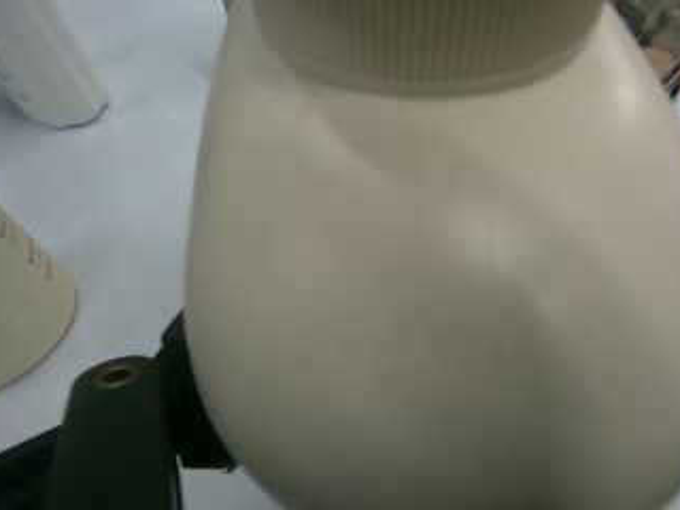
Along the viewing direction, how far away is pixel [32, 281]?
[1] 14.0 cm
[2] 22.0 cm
2
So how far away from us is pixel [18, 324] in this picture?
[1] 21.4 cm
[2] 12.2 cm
1
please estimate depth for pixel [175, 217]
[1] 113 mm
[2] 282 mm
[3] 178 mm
2
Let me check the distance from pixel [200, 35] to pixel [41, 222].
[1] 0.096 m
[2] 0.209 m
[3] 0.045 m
2
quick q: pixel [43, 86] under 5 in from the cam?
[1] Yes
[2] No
2
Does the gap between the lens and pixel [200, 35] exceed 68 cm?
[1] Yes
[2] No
2
